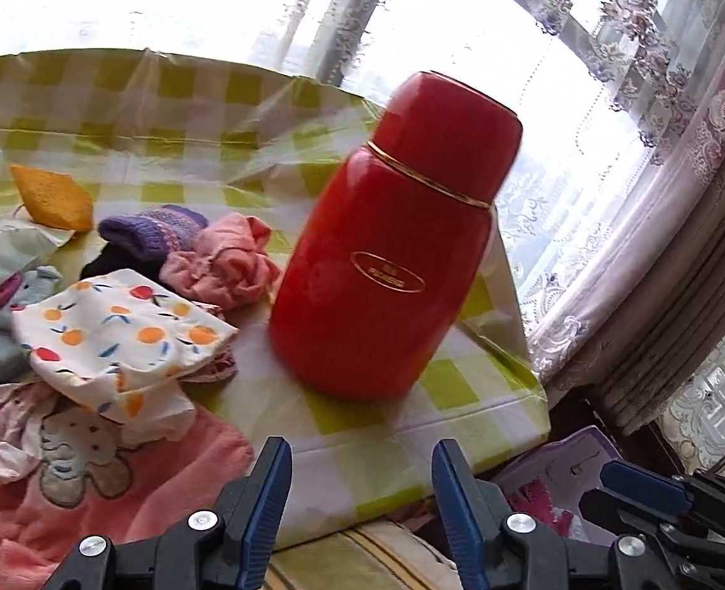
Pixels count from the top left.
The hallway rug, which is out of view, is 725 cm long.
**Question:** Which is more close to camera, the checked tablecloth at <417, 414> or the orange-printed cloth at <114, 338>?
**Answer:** The orange-printed cloth.

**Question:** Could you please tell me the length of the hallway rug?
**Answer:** It is 725 cm.

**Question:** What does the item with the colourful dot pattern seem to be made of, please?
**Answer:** It seems to be made of soft fabric.

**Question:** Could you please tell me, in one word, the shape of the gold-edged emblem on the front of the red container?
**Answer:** Oval

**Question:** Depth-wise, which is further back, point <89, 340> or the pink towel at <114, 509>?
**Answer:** Point <89, 340>.

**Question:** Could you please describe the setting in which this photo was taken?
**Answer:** It appears to be indoors, beside a bright window with lace curtains.

